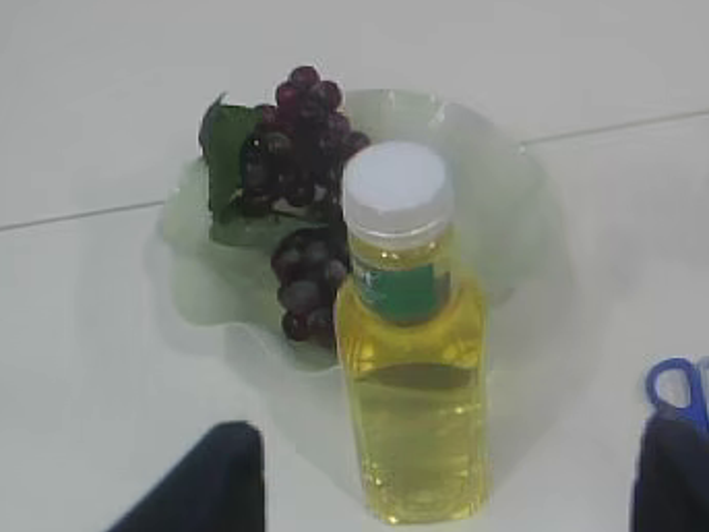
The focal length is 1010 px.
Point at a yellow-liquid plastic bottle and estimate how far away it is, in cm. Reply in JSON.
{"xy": [412, 315], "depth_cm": 38.9}
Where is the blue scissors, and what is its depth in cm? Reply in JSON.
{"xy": [705, 410], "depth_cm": 52.0}
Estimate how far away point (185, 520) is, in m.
0.092
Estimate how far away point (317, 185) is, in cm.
58.2
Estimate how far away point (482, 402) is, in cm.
43.8
